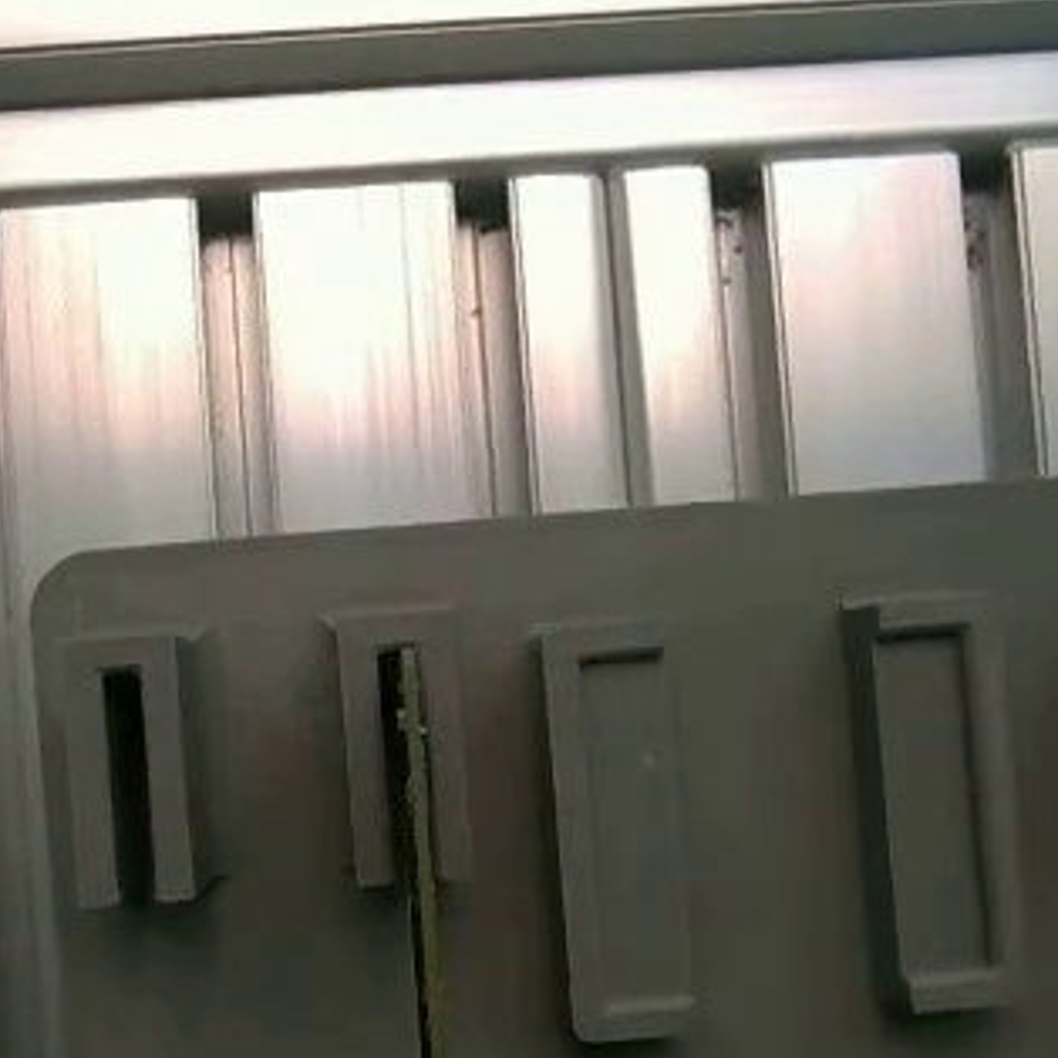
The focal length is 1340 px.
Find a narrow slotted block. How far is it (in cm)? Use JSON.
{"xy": [604, 672], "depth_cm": 18.8}
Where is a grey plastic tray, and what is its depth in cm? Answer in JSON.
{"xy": [941, 881], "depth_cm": 18.9}
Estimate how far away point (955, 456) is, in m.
0.205
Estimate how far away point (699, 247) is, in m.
0.207
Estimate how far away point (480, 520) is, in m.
0.199
